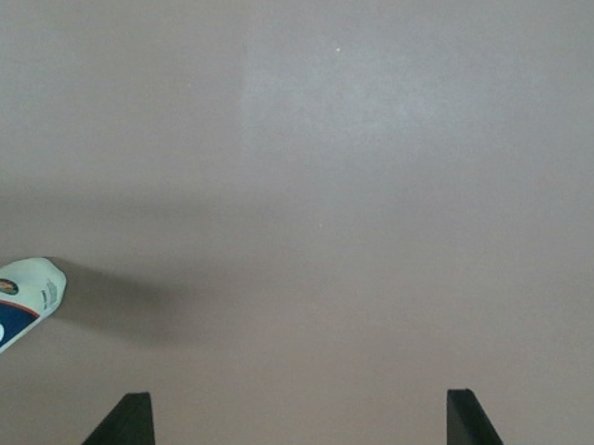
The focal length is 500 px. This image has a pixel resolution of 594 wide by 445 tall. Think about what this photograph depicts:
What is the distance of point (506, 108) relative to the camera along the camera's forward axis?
62.6 centimetres

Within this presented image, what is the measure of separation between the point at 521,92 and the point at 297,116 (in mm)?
291

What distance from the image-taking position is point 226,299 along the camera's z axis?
0.649 m

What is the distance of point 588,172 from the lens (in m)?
0.645

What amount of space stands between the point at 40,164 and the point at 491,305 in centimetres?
60.1

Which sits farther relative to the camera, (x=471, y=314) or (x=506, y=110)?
(x=471, y=314)

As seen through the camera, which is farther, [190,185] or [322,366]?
[322,366]

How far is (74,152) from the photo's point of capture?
612 mm

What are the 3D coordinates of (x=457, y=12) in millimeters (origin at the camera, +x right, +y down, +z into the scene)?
(200, -263, 605)

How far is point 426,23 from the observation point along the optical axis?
605 millimetres

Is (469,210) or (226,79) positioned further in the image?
(469,210)

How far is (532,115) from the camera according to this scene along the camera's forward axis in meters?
0.629

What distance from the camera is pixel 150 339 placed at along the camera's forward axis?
2.144ft

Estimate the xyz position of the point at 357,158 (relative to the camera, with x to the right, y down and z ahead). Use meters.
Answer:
(0.076, -0.082, 0.628)

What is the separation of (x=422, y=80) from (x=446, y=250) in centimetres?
22.3

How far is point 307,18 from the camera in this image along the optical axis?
1.963 feet

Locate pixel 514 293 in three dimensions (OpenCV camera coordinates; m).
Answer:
(0.300, 0.098, 0.668)

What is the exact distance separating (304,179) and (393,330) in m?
0.236

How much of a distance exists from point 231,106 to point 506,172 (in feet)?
1.194

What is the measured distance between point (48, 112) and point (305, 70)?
30.6cm

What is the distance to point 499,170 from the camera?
2.096 ft
